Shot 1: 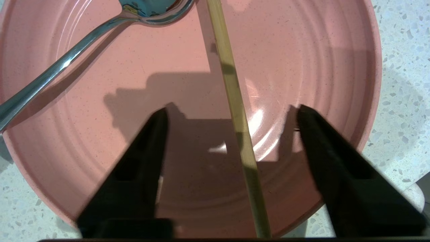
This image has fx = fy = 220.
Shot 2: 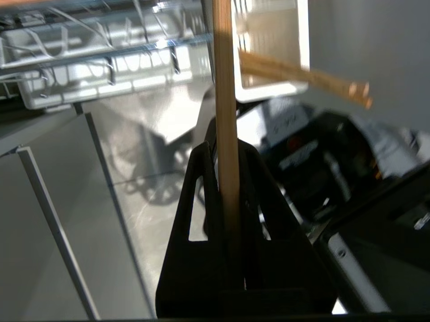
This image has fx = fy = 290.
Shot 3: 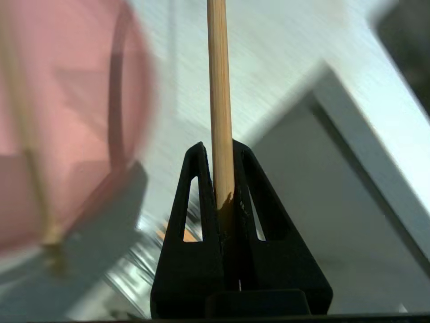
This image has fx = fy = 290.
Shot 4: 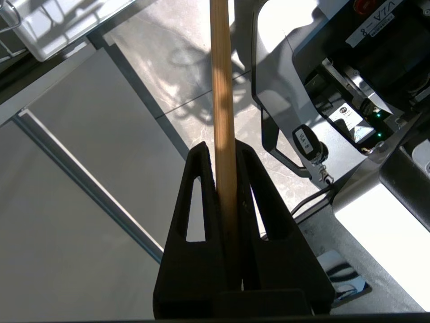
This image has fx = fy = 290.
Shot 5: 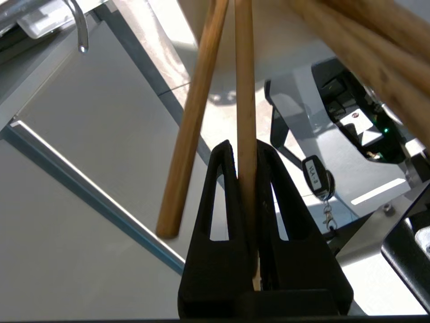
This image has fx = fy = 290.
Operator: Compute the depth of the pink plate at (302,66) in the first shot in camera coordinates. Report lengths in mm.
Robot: around 131 mm
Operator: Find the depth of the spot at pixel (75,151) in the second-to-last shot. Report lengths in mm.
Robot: around 447 mm
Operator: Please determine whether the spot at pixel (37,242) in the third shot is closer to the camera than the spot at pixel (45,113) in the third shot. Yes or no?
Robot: yes
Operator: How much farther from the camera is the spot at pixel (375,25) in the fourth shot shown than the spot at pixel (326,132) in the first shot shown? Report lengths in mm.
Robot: 403 mm
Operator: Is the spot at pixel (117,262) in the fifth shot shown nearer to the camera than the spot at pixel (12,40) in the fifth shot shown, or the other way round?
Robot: the spot at pixel (117,262) in the fifth shot shown
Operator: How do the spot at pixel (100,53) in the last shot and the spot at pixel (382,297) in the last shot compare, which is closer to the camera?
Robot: the spot at pixel (382,297) in the last shot
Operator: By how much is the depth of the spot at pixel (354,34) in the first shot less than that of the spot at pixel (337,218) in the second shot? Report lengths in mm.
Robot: 307 mm
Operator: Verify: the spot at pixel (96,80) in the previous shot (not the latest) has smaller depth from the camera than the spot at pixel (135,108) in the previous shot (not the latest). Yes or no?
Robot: yes
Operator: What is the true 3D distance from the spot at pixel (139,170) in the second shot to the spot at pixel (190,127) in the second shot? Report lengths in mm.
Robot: around 208 mm
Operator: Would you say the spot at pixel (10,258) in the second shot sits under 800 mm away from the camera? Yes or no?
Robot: yes
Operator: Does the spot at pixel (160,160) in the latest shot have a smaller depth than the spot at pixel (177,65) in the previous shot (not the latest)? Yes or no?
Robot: yes
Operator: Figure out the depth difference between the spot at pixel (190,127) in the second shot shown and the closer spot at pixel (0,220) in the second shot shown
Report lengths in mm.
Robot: around 555 mm
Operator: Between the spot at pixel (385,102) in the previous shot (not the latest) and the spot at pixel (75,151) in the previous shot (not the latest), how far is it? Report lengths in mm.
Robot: around 574 mm
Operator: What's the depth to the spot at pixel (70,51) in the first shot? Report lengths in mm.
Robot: around 117 mm
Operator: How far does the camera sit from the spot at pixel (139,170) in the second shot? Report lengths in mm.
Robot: around 909 mm
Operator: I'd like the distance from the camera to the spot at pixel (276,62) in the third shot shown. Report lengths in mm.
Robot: around 275 mm
